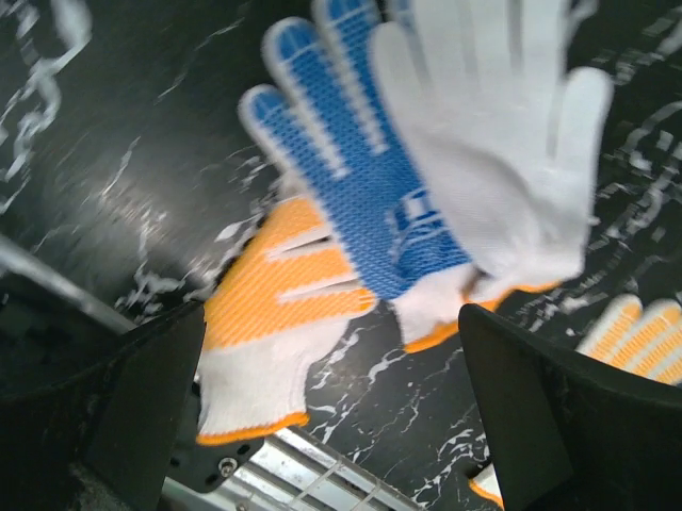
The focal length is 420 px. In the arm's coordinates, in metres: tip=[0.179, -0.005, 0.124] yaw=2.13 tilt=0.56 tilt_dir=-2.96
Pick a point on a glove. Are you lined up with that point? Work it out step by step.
Glove: at (280, 309)
Going straight down, the gripper lands at: (294, 233)
Error right in the image ≈ -0.010 m
Error up in the image ≈ -0.047 m
Image right, in the arm's axes = (cos(yaw), sin(yaw)) = (cos(2.13), sin(2.13)) = (-0.531, 0.848)
Image up, in the arm's axes = (-sin(yaw), cos(yaw)) = (-0.848, -0.531)
Move = error right × image right + error up × image up = -0.010 × (-0.531, 0.848) + (-0.047) × (-0.848, -0.531) = (0.045, 0.016) m
Goal = tip + move = (0.179, -0.005) + (0.045, 0.016) = (0.224, 0.011) m
Length of the move = √(0.045² + 0.016²) = 0.048 m
Lined up (within 0.02 m)? 0.048 ≥ 0.02, so no
